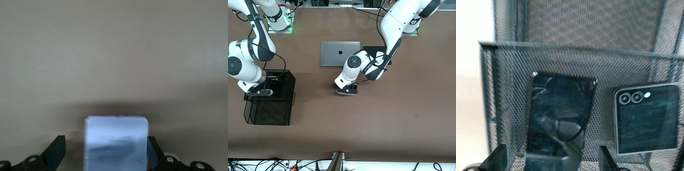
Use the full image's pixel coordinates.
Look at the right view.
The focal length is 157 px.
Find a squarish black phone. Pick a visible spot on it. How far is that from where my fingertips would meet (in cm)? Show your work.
Where the fingertips would meet: pixel (554, 149), depth ≈ 16.4 cm
Squarish black phone: pixel (648, 118), depth ≈ 17.6 cm
Ahead = object depth − fingertip depth = 17.6 − 16.4 = 1.2 cm
Right of the fingertips ≈ 10.5 cm
Down from the fingertips ≈ -3.1 cm
Distance = √(ahead² + right² + down²) = √(1.2² + 10.5² + (-3.1)²) = 11.0 cm
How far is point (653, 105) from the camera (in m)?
0.172
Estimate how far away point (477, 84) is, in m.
0.309
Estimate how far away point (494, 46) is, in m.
0.157
